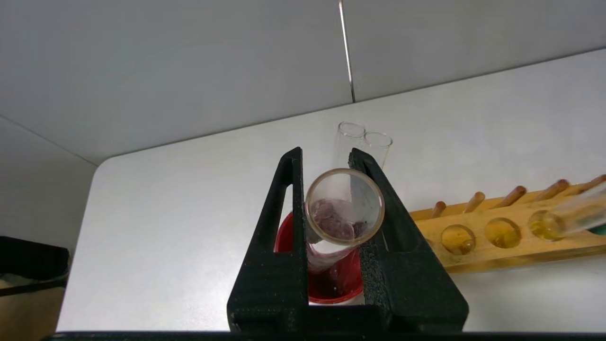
Is it the spot at pixel x=72, y=137 or the spot at pixel x=502, y=265 that's farther from the camera?
Answer:
the spot at pixel x=72, y=137
Check whether the distance from the camera to the spot at pixel x=129, y=310 exceeds 30 inches.
Answer:
nope
Under 34 inches from the camera, the spot at pixel x=435, y=79?
Answer:
yep
Estimate the camera's range to the spot at pixel x=384, y=91. A rough figure will do.
Answer:
15 inches
i need the depth for the spot at pixel x=485, y=71
A rough figure will do.
Answer:
14 inches
How far does the spot at pixel x=485, y=71 sit from the spot at pixel x=384, y=91? A rough figure will do.
Answer:
5 inches
depth of the spot at pixel x=396, y=260
A rough figure will do.
Answer:
3 inches
